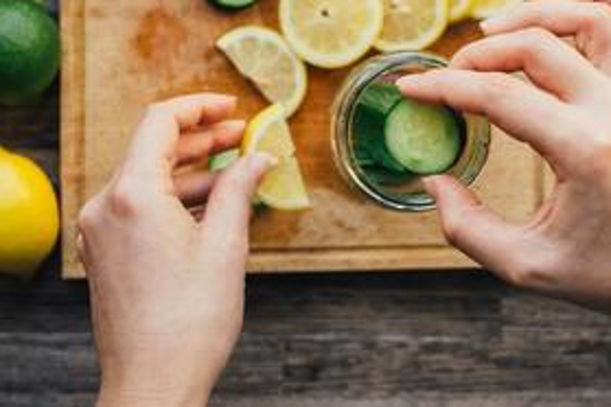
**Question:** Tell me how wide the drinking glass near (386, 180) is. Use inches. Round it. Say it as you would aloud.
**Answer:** Three inches.

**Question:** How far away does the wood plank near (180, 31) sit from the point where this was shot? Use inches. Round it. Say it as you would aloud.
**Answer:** Thirty-seven inches.

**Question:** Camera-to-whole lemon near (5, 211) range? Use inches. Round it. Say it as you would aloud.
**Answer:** Thirty-five inches.

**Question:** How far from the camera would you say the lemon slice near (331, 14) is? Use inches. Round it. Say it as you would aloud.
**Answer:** Thirty-six inches.

